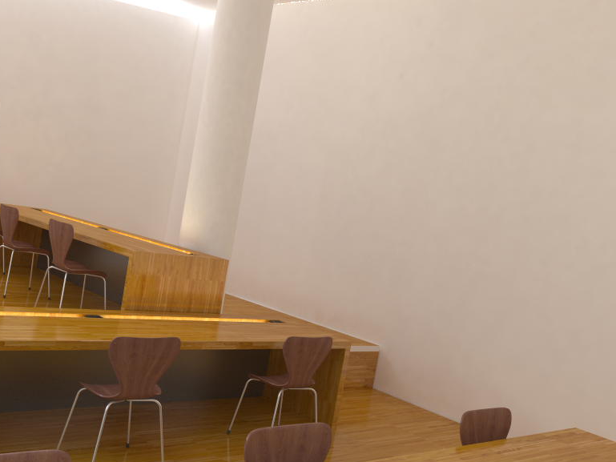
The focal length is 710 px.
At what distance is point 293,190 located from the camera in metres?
7.18

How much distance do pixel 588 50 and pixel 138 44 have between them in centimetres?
509

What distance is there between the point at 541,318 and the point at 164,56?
5.46m

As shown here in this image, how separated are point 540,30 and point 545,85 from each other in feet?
1.42

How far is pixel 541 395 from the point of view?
5.08 metres

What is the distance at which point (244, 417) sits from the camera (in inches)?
183

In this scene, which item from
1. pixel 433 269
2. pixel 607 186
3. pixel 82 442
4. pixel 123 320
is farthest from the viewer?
pixel 433 269

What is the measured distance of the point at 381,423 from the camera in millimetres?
5099

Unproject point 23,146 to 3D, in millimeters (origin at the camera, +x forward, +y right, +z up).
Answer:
(7456, -3038, 908)

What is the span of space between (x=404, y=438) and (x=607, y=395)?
1350 millimetres

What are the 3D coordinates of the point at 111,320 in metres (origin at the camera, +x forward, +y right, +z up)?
(4.01, -1.12, -0.51)

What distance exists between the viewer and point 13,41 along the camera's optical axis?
7.24 meters

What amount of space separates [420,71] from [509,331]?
2336 mm

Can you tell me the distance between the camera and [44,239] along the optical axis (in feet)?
23.4

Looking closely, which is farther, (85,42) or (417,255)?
(85,42)

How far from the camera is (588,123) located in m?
5.07

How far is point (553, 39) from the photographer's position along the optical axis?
532 centimetres

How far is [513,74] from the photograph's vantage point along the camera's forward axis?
18.1 feet

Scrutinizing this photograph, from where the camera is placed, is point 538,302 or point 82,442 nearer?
point 82,442

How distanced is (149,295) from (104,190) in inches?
156

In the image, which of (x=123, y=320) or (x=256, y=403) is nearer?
(x=123, y=320)

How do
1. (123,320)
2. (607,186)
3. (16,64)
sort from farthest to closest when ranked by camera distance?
1. (16,64)
2. (607,186)
3. (123,320)

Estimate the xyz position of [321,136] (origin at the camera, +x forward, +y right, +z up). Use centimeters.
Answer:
(697, 13, 92)
